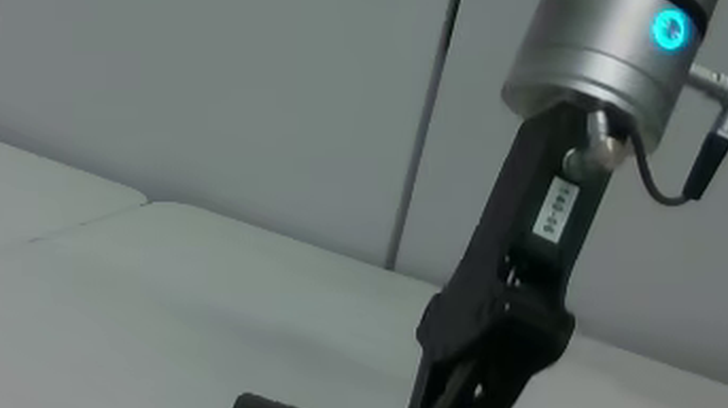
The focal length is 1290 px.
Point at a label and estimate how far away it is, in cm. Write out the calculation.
Location: (559, 202)
Edge pixels: (544, 239), (568, 180)
Apparent size = √((568 - 544)² + (239 - 180)²) = 64 px
Real size ≈ 2.2 cm
Distance = focal length × real size / apparent size = 1290 × 2.2 / 64 = 44.3 cm
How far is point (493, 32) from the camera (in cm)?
80.2
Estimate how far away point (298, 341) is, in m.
0.702
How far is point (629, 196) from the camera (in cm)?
79.0
